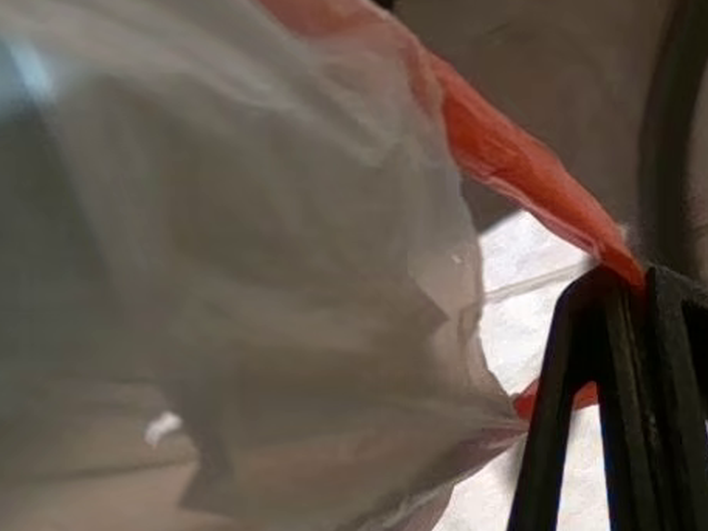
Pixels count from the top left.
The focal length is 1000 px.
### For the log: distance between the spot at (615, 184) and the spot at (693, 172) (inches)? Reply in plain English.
Estimated: 0.9 in.

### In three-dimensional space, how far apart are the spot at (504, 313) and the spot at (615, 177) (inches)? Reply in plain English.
It comes to 2.3 in.

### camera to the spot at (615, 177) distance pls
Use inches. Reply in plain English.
Around 11.3 in.

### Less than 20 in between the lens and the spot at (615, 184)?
Yes.

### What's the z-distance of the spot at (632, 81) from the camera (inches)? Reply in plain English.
Maybe 11.0 in.

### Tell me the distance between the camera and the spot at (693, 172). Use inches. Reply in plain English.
Close to 10.8 in.

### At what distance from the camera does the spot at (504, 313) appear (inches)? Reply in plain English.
Somewhere near 12.4 in.

